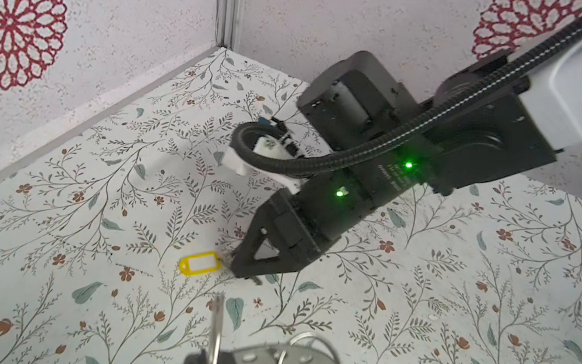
Q: If you stretched a string from the spot at pixel (115, 200) straight to the spot at pixel (83, 277), how long would it be (cm)? Digits only.
A: 10.8
Q: State how much farther from the camera the spot at pixel (115, 200) is than the spot at pixel (83, 277). I need it in cm. Digits only.
A: 7.7
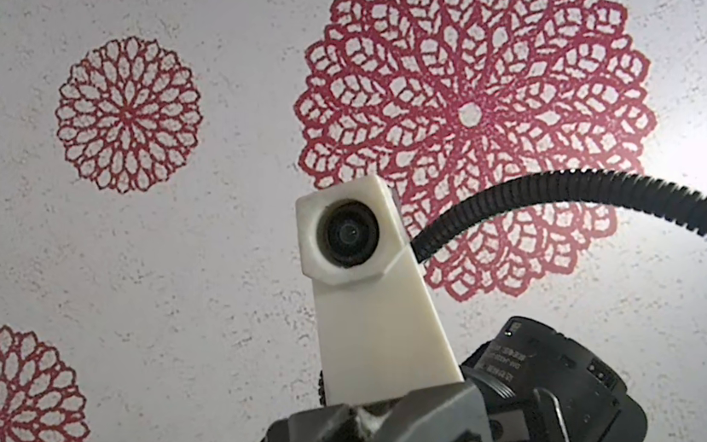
Q: If you stretched a string from the spot at pixel (389, 427) straight to the spot at pixel (454, 429), how long would it be (cm)? Digits only.
A: 2.6
Q: State how much farther from the camera the spot at pixel (590, 89) is than the spot at pixel (408, 410). I need it in cm. Digits only.
A: 53.7
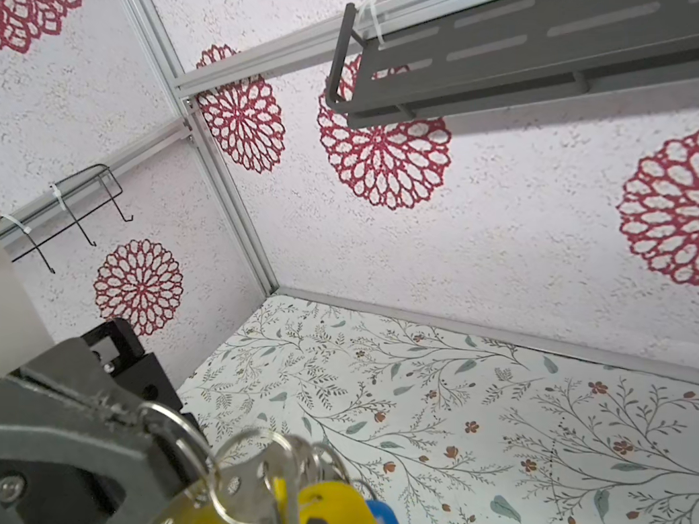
Q: If you stretched a string from the spot at pixel (646, 187) straight to the spot at pixel (468, 398), how long would it be (cm)? Digits only.
A: 28.8
Q: State how much farther from the camera the spot at pixel (468, 398) is than the spot at pixel (85, 506). I need it in cm. Digits only.
A: 46.5
